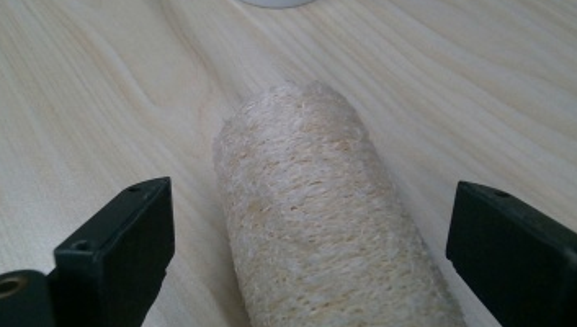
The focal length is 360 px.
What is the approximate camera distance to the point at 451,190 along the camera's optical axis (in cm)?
13.4

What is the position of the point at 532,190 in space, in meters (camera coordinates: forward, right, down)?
(0.135, 0.091, 0.010)

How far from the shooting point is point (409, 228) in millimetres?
82

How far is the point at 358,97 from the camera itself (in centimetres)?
15.2

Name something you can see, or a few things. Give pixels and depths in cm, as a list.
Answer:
- loofah roll (330, 239): 7.4 cm

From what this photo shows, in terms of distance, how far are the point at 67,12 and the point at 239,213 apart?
0.15 metres

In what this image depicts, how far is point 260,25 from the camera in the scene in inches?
6.69

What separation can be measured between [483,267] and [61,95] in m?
0.17

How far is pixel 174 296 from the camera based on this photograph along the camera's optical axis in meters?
0.11

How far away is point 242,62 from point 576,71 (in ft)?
0.48

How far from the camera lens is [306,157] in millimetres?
83

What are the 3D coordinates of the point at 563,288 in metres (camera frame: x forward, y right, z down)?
(0.064, 0.049, 0.022)

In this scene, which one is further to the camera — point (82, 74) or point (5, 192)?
point (82, 74)

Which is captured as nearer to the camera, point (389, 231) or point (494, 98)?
point (389, 231)

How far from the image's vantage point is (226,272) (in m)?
0.12

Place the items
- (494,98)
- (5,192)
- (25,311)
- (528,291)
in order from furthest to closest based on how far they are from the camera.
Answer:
(494,98) > (5,192) > (528,291) > (25,311)

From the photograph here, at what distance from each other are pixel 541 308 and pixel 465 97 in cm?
10.5

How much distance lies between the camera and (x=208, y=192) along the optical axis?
13.1 cm
